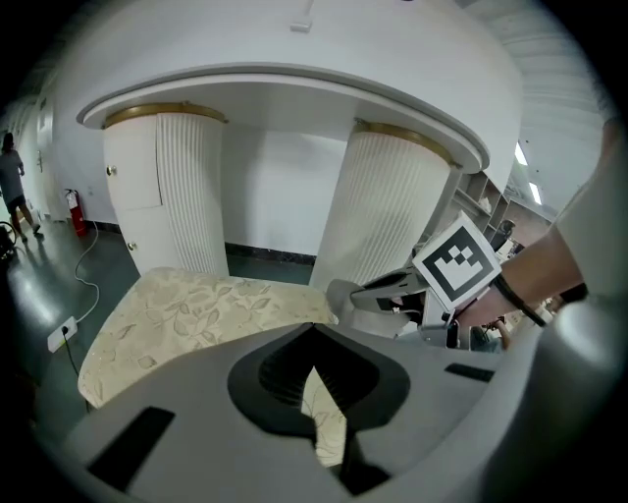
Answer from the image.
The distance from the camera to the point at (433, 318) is 13 centimetres.
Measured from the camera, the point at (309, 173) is 69 centimetres away.
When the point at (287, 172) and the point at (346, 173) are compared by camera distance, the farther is the point at (287, 172).
